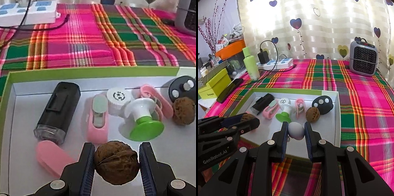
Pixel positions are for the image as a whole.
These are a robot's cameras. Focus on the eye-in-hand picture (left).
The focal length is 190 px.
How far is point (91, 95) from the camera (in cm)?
21.5
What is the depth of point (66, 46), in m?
0.28
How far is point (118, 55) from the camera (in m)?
0.28
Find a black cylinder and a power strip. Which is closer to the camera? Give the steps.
Black cylinder: pixel (58, 112), depth ≈ 16.6 cm
Power strip: pixel (21, 11), depth ≈ 30.7 cm
Depths: 16.6 < 30.7
Answer: black cylinder
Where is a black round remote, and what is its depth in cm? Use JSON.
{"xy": [184, 89], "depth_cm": 22.2}
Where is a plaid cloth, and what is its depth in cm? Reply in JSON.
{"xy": [101, 38], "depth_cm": 31.9}
